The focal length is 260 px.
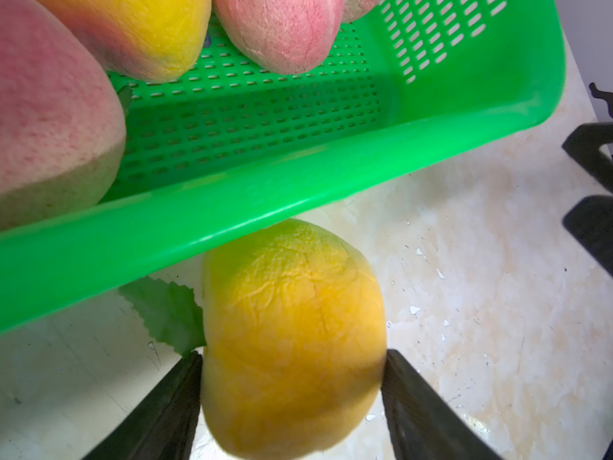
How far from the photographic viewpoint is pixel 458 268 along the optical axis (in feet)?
0.775

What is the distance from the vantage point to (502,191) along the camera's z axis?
282 millimetres

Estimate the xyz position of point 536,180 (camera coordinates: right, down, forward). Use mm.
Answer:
(263, -54, 315)

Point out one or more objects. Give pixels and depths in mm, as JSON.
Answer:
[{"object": "yellow peach", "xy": [292, 302], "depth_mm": 70}]

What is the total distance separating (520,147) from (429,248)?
192mm

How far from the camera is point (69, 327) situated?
0.111 meters

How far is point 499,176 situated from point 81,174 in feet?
1.121

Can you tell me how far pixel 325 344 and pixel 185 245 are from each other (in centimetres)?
4.5

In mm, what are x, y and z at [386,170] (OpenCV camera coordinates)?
(24, -17, 79)

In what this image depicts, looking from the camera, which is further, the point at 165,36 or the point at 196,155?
the point at 196,155

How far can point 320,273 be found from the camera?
7.7 cm

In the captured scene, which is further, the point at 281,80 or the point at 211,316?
the point at 281,80

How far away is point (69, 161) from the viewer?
0.202 feet

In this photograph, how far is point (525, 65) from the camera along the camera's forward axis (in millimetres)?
161

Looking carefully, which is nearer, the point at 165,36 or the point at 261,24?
the point at 165,36

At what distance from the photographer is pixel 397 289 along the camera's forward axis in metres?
0.202

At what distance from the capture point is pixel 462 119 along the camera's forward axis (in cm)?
10.2

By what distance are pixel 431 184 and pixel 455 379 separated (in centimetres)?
15.0
